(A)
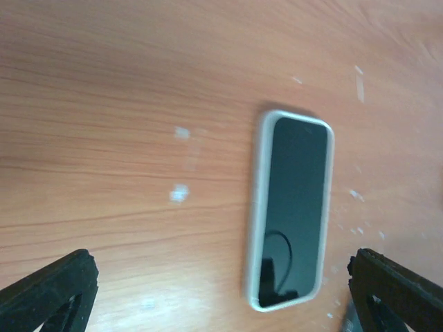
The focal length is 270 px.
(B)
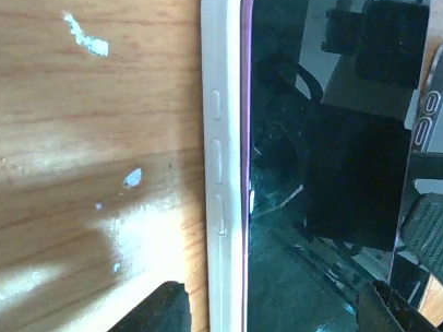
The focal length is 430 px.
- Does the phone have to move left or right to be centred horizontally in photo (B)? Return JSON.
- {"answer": "left"}
